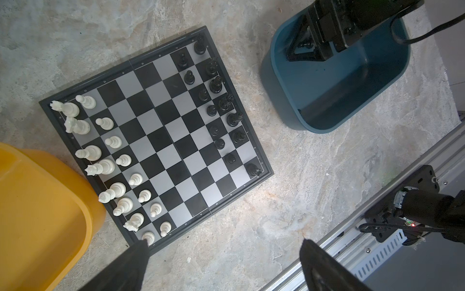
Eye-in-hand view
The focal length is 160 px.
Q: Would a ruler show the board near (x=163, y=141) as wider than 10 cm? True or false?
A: True.
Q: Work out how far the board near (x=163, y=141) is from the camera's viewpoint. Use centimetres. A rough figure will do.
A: Approx. 24 cm.
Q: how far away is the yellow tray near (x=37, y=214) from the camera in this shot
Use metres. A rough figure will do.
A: Approx. 0.23 m.
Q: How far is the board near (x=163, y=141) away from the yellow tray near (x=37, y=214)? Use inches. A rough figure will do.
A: Approx. 8 in.
